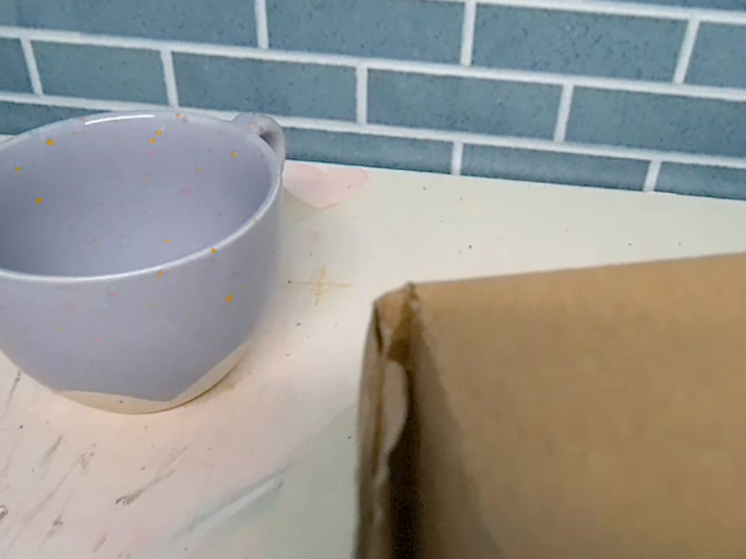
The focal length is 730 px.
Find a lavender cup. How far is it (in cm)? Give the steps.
Pixel: (111, 223)
Opposite edges: (109, 113), (109, 409)
Size in pixels = 409 − 113 = 296 px
Physical size ≈ 12.2 cm
Distance = focal length × physical size / size in pixels = 730 × 12.2 / 296 = 30.1 cm
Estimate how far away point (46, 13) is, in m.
0.463
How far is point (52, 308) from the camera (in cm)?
23.4
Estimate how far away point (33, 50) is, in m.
0.478
